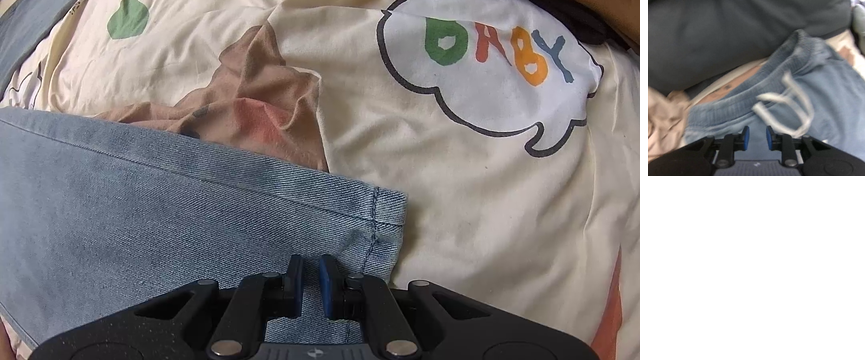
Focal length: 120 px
1. How far does the camera sit from the white drawstring at (798,110)? Measure in m.
0.205 metres or so.
2. I want to know how far the point at (740,102) is from the point at (823,136). Measure in m.
About 0.172 metres.
3. Please report the distance between the lens and the point at (754,61). Measure in m.
Somewhere near 0.268 metres.
4. Is distance camera to the point at (731,79) smaller than 0.2 metres? (yes/no)
No
5. How far away from the viewer does the point at (797,91) sit? Measure in m.
About 0.206 metres.
6. distance from camera to the point at (729,154)? Measure in m.
It's 0.064 metres away.
